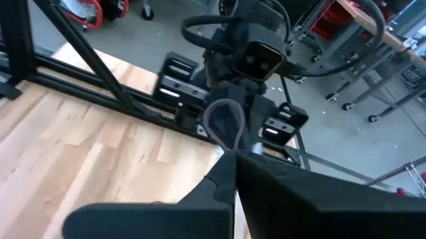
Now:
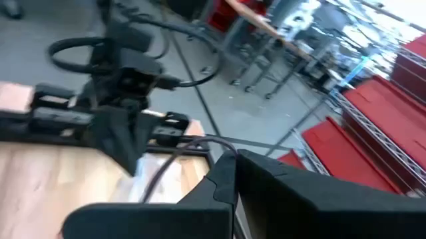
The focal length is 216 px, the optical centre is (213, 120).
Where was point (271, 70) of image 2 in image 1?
[382, 89]
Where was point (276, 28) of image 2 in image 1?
[401, 38]
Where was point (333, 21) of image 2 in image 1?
out of view
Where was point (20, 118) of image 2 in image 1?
[142, 96]
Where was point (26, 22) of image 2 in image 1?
[153, 22]
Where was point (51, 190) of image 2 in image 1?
[150, 165]
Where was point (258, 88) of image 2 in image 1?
[361, 107]
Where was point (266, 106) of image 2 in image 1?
[367, 130]
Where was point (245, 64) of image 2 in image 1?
[349, 78]
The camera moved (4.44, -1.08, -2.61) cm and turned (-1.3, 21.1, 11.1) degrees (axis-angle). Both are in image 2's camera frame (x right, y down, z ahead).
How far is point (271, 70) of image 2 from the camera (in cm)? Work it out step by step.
In image 1: (382, 89)
Lens distortion: small
With the camera's turn undone = (382, 89) rotated by (1.3, -21.1, -11.1) degrees = (272, 70)
Parallax in x = 272 - 271 = 1 px, too small to triangulate
Depth by eye: about 399.1 cm
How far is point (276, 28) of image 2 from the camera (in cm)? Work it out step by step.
In image 1: (401, 38)
Lens distortion: small
With the camera's turn undone = (401, 38) rotated by (1.3, -21.1, -11.1) degrees = (278, 27)
Parallax in x = 278 - 276 = 2 px, too small to triangulate
Depth by eye: about 325.6 cm
